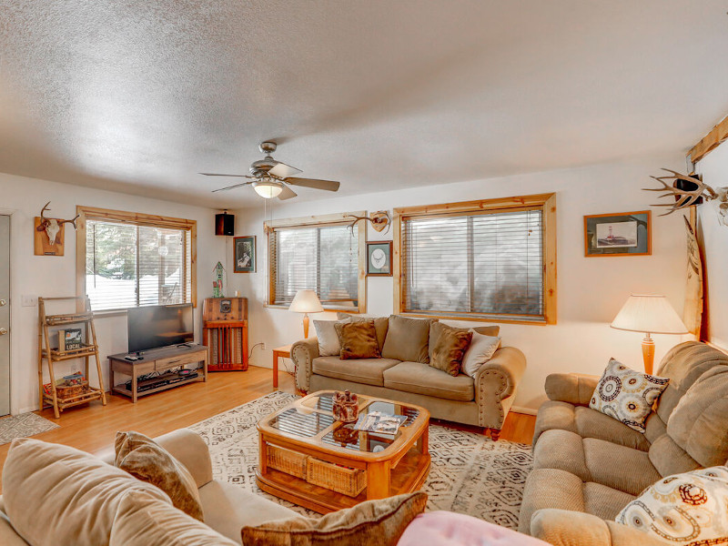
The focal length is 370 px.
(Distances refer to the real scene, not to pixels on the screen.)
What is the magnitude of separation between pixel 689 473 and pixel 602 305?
2.79 meters

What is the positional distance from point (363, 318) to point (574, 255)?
2.33 metres

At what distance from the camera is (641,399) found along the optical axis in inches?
89.7

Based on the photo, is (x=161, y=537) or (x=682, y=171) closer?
(x=161, y=537)

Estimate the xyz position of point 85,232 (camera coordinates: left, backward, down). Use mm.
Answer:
(3267, -4320, -474)

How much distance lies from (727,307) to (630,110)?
150 cm

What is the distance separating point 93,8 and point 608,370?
3.46 meters

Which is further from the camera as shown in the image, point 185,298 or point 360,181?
point 185,298

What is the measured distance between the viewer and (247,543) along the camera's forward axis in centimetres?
80

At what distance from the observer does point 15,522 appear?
1.01m

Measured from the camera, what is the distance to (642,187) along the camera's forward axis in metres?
3.35

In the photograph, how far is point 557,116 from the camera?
8.05ft

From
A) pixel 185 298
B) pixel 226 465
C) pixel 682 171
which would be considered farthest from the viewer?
pixel 185 298

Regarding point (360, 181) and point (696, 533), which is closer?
point (696, 533)

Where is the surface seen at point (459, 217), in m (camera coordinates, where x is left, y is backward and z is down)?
(-1.10, -4.28, -0.64)

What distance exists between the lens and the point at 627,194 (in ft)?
11.2

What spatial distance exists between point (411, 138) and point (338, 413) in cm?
213

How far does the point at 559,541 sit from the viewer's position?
1.00 meters

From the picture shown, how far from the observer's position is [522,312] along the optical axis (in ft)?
13.0

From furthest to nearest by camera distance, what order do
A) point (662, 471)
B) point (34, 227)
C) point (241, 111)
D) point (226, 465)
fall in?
1. point (34, 227)
2. point (226, 465)
3. point (241, 111)
4. point (662, 471)

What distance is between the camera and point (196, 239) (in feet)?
18.4

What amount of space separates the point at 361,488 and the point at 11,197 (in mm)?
4391

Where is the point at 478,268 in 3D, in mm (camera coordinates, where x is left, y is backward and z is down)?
(-1292, -4172, -46)
